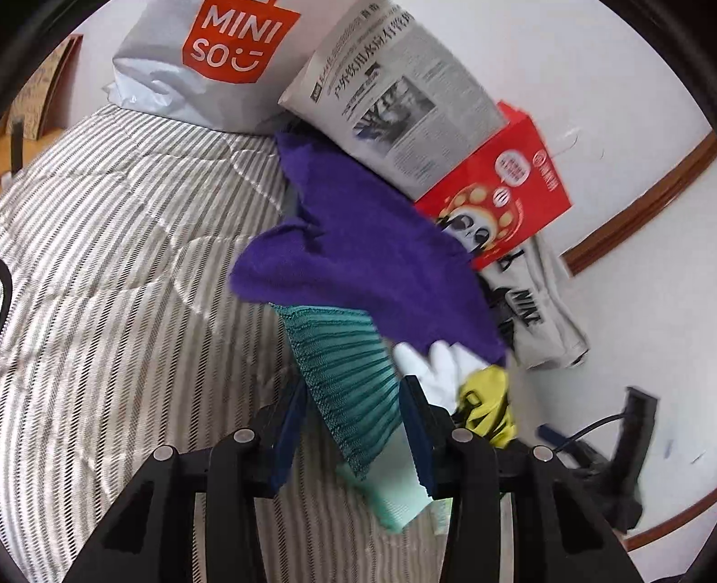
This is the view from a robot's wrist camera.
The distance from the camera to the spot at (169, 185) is 0.172 meters.
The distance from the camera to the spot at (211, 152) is 0.223 meters.
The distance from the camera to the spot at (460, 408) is 0.219 meters.
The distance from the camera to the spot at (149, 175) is 0.161 meters.
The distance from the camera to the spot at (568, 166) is 0.444 meters.
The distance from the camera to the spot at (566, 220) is 0.576 meters.
